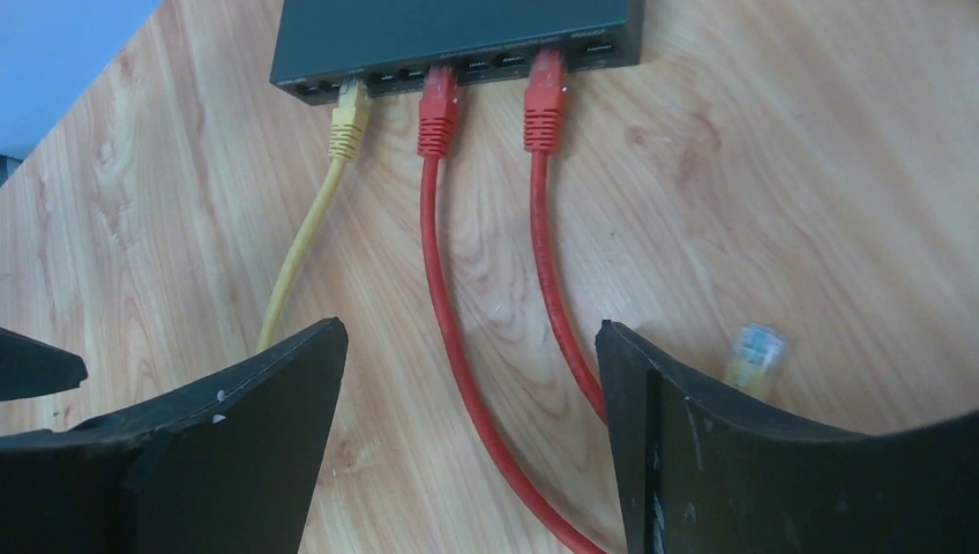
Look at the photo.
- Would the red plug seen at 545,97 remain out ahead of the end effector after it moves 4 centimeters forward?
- Yes.
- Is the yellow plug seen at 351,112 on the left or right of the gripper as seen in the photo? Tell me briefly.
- Confirmed: left.
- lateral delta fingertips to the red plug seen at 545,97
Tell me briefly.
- Roughly 2.6 centimeters right.
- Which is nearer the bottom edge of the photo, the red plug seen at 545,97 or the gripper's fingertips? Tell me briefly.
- The gripper's fingertips are nearer the bottom of the photo than the red plug seen at 545,97.
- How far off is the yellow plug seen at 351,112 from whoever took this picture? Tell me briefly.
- It's about 20.6 centimeters away.
